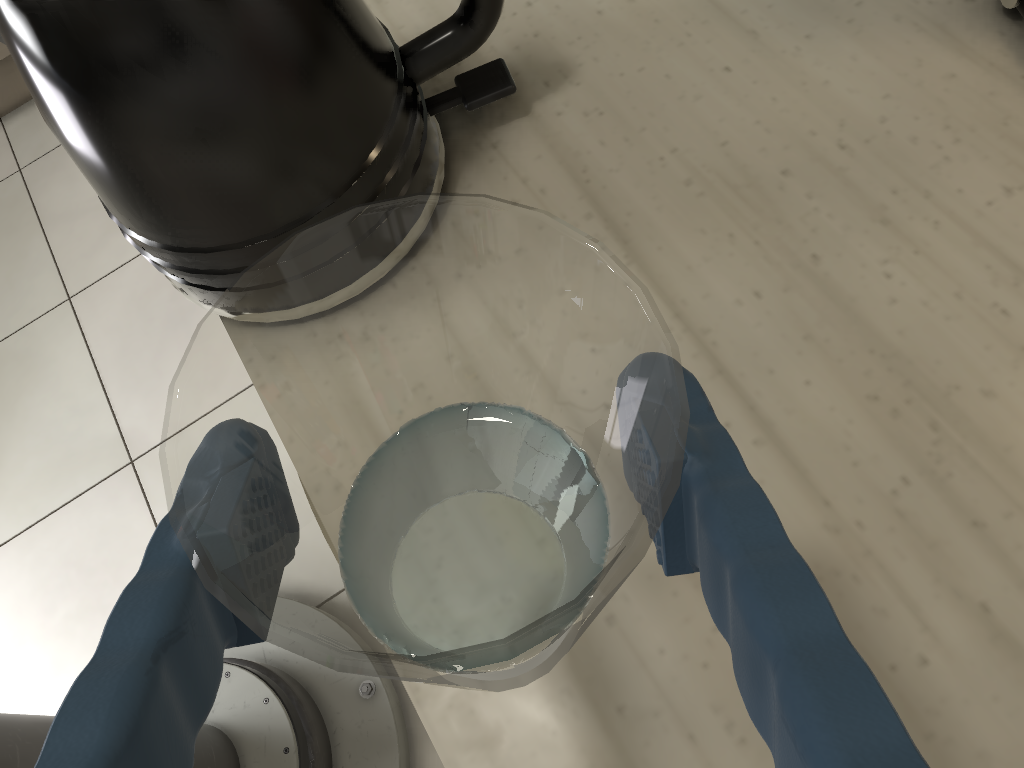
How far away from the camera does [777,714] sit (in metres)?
0.094

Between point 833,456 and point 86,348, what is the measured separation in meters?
1.642

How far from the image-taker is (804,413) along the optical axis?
34.9 cm

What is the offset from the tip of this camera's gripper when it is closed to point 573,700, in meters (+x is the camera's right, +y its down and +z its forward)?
(0.037, 0.111, 0.145)

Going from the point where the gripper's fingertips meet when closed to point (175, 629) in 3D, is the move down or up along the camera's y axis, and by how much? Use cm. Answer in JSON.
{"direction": "down", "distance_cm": 2.1}

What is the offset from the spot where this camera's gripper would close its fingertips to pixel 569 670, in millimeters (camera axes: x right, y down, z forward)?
(36, 100, 150)

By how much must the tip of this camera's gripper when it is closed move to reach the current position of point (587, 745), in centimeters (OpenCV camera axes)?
(4.2, 12.5, 13.7)

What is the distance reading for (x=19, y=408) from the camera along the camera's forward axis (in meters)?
1.605

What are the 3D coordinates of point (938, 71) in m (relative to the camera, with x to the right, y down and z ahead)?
(0.217, -0.159, 0.407)

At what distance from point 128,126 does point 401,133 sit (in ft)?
0.405

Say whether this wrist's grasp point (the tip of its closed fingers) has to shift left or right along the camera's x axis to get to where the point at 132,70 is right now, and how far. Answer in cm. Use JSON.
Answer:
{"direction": "left", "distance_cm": 12.9}

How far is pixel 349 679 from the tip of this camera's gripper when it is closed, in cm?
114.0

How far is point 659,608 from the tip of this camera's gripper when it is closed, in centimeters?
18.5

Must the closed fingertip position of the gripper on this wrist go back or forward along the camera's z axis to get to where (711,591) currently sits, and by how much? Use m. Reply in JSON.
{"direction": "back", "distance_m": 0.049}

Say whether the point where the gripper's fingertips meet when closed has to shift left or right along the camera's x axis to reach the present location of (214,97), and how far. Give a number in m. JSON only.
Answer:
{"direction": "left", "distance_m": 0.104}

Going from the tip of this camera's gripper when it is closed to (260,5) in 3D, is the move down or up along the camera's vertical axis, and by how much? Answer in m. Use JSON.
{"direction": "up", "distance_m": 0.162}

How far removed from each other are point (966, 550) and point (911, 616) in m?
0.035

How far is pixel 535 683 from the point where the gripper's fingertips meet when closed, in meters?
0.185

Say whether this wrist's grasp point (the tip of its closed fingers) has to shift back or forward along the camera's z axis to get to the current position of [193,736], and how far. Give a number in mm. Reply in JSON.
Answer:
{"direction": "back", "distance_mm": 55}

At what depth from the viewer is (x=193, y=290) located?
1.356ft
